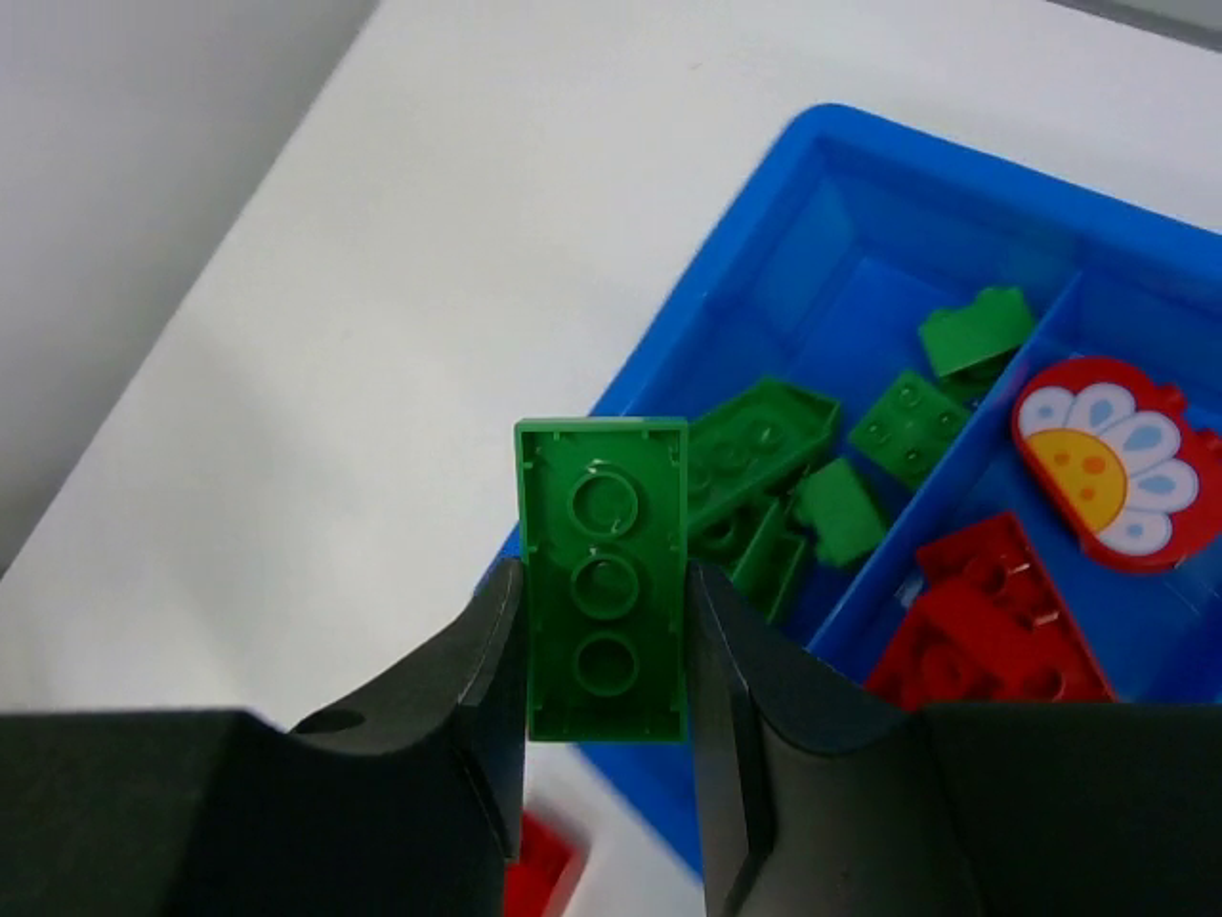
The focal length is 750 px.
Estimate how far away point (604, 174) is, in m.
0.366
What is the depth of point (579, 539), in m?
0.142
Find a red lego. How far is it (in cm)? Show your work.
Pixel: (1104, 438)
Opposite edges: (1064, 361), (1191, 554)
Span in pixels = sqrt((1191 - 1064)^2 + (554 - 361)^2) = 231 px
True span: about 6.2 cm
Depth = focal length * true span / span in pixels = 750 * 6.2 / 231 = 20.1 cm
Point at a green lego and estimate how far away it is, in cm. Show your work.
Pixel: (600, 482)
Opposite edges: (601, 419), (601, 740)
Span in pixels = 740 - 419 = 321 px
True span: about 6.3 cm
Depth = focal length * true span / span in pixels = 750 * 6.3 / 321 = 14.7 cm
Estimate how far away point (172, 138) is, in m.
0.530
